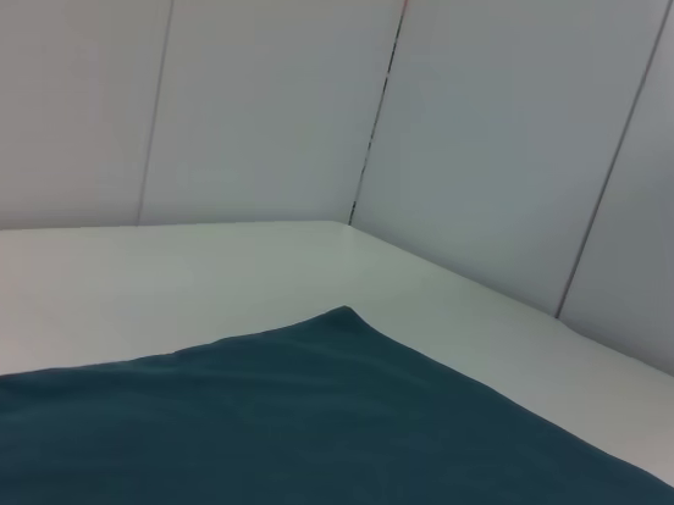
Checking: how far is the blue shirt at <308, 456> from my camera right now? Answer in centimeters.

49.4 cm

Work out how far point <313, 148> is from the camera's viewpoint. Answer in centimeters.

110.7 cm

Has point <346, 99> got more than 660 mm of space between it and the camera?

yes

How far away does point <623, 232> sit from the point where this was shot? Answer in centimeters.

91.3 cm

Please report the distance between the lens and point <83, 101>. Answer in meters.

0.833 m

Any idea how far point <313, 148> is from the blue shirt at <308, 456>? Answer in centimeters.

67.9 cm

